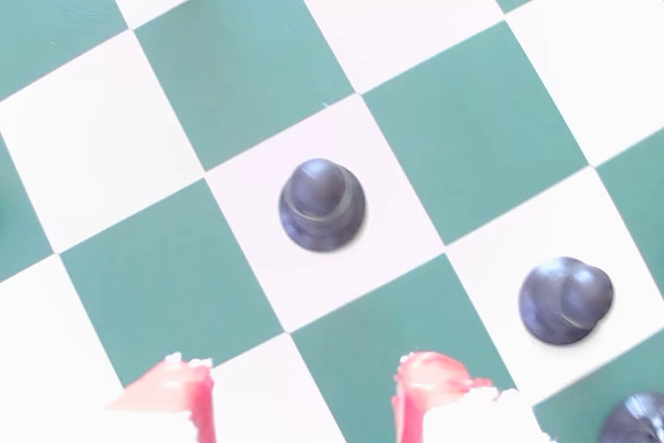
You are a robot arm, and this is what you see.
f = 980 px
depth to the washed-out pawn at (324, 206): 19.2 cm
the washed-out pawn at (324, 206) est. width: 1.8 cm
